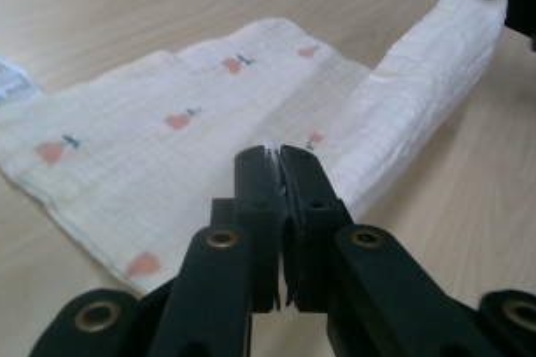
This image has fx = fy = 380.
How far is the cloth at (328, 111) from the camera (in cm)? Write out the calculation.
Physical span ≈ 28.3 cm
Opposite edges: (45, 208), (487, 58)
Apparent span = √((487 − 45)² + (208 − 58)²) = 467 px
Depth = focal length × physical span ÷ apparent span = 380 × 28.3 ÷ 467 = 23.0 cm
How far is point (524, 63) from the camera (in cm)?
41.8
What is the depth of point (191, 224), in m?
0.205
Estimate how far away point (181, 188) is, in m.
0.220
